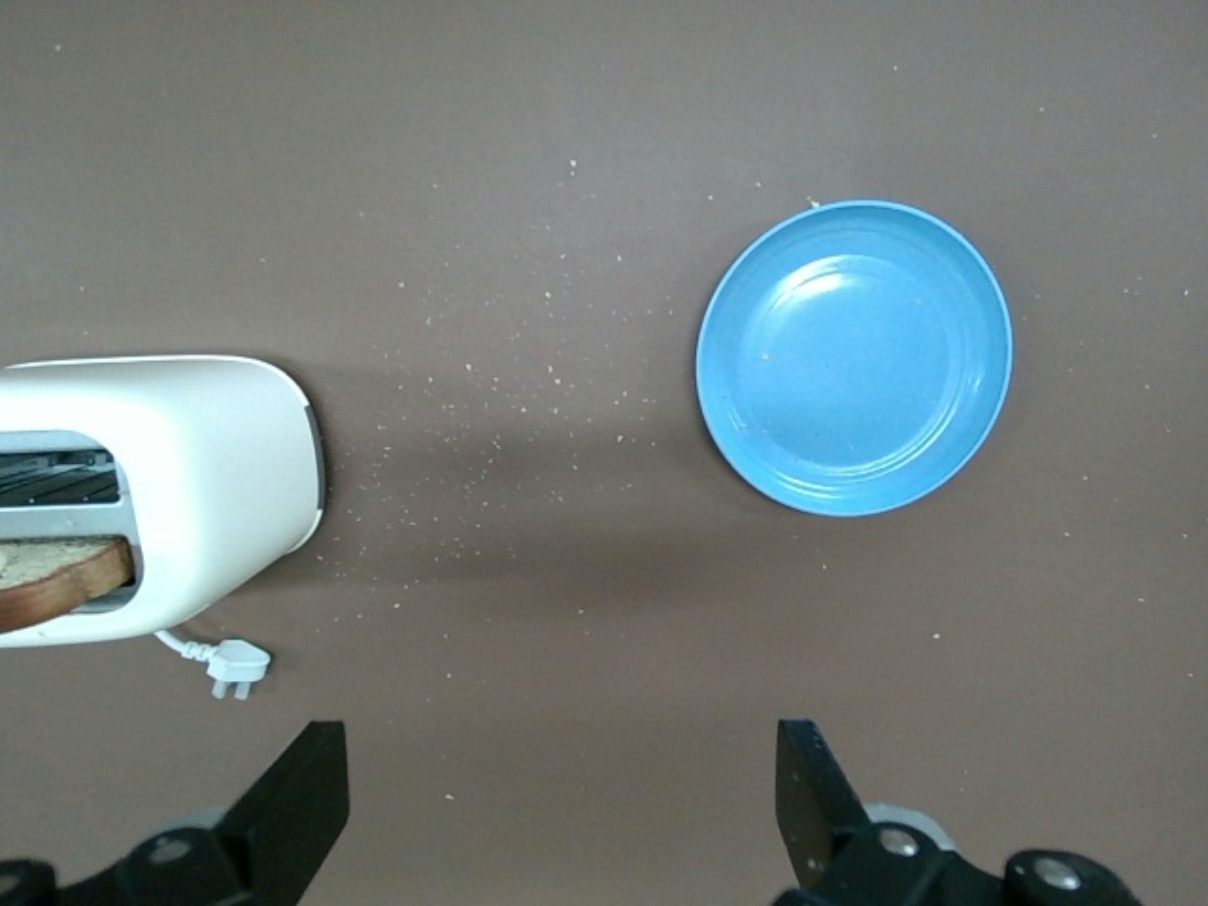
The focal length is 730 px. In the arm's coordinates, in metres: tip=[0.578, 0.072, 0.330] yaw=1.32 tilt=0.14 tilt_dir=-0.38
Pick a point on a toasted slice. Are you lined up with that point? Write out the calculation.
Toasted slice: at (48, 574)
Where the gripper would land: (604, 437)
Offset right in the picture ≈ -0.229 m
Offset up in the picture ≈ -0.014 m
Picture right, in the arm's axes = (cos(yaw), sin(yaw)) = (cos(1.32), sin(1.32)) = (0.248, 0.969)
Picture up, in the arm's axes = (-sin(yaw), cos(yaw)) = (-0.969, 0.248)
Move = offset right * picture right + offset up * picture up = -0.229 * (0.248, 0.969) + (-0.014) * (-0.969, 0.248) = (-0.043, -0.225) m
Goal = tip + move = (0.578, 0.072) + (-0.043, -0.225) = (0.535, -0.153) m
Length of the move = sqrt((-0.043)^2 + (-0.225)^2) = 0.229 m
Lined up (within 0.02 m)? 0.229 >= 0.02, so no
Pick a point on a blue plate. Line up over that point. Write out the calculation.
Blue plate: at (854, 350)
Where the gripper would land: (604, 437)
Offset right in the picture ≈ 0.164 m
Offset up in the picture ≈ 0.056 m
Picture right, in the arm's axes = (cos(yaw), sin(yaw)) = (cos(1.32), sin(1.32)) = (0.248, 0.969)
Picture up, in the arm's axes = (-sin(yaw), cos(yaw)) = (-0.969, 0.248)
Move = offset right * picture right + offset up * picture up = 0.164 * (0.248, 0.969) + 0.056 * (-0.969, 0.248) = (-0.014, 0.173) m
Goal = tip + move = (0.578, 0.072) + (-0.014, 0.173) = (0.564, 0.245) m
Length of the move = sqrt((-0.014)^2 + 0.173^2) = 0.174 m
Lined up before moving (within 0.02 m)? 0.174 >= 0.02, so no
